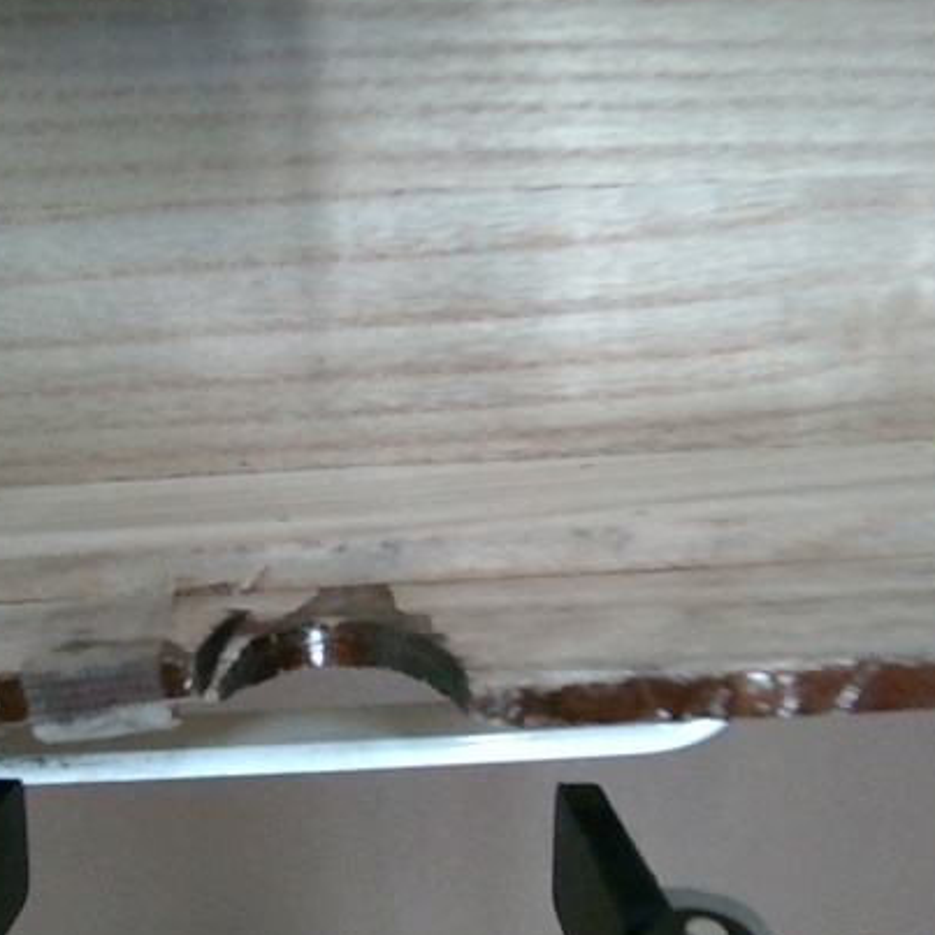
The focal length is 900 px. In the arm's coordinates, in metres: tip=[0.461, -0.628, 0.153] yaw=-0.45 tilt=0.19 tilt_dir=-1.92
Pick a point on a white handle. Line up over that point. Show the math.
White handle: pixel (319, 745)
Where the gripper would land: (297, 718)
Error right in the picture ~ 0.006 m
Error up in the picture ~ 0.025 m (measured in the arm's xy plane; from this camera angle, the point appears below the landing spot)
Picture right, in the arm's axes = (cos(yaw), sin(yaw)) = (cos(-0.45), sin(-0.45)) = (0.900, -0.435)
Picture up, in the arm's axes = (-sin(yaw), cos(yaw)) = (0.435, 0.900)
Move = error right * picture right + error up * picture up = 0.006 * (0.900, -0.435) + 0.025 * (0.435, 0.900) = (0.016, 0.020) m
Target = tip + move = (0.461, -0.628) + (0.016, 0.020) = (0.477, -0.608) m
Distance to move = sqrt(0.016**2 + 0.020**2) = 0.026 m
Already lined up (within 0.02 m)? 0.026 >= 0.02, so no
